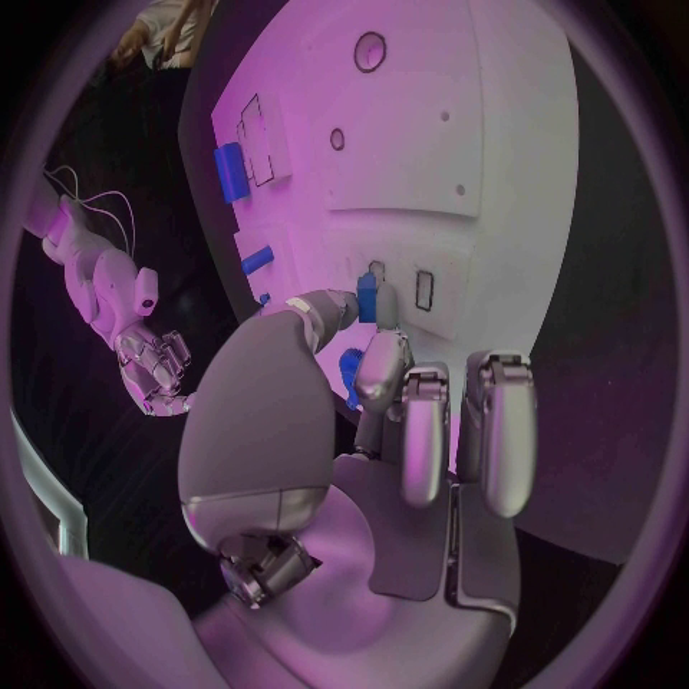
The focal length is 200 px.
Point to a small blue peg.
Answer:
[368, 297]

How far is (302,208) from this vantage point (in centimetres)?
16.9

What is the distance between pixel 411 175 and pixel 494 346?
10.4cm

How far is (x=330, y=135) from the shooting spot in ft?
0.349

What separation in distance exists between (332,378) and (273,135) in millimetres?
277

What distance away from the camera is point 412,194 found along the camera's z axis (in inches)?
3.82

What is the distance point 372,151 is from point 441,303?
90mm

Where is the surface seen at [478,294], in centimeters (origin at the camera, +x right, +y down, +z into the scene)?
(8.2, -2.5, 10.6)

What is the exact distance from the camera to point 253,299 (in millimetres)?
418

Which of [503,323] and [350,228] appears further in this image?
[350,228]

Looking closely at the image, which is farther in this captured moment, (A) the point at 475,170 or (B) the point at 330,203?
(B) the point at 330,203

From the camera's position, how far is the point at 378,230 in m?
0.130

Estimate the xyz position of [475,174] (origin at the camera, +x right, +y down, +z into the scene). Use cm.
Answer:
(6.3, -6.8, 7.1)

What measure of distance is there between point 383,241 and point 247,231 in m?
0.212

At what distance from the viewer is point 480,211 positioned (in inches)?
3.24

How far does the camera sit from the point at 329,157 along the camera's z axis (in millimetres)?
117

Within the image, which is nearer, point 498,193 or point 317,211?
point 498,193

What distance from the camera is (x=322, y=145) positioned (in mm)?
115
